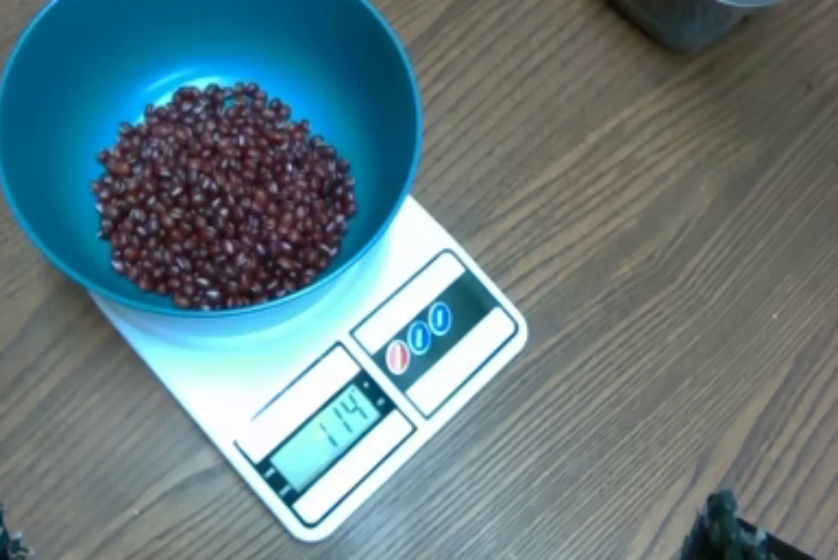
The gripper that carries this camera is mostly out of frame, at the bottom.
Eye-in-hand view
Q1. Robot, how far are your fingertips from the white scale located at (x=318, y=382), in cm?
A1. 23.5

Q2. If the end effector wanted to touch the blue bowl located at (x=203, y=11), how should it shift along each of its own axes, in cm?
A2. left: 7.2 / up: 4.6 / forward: 28.0

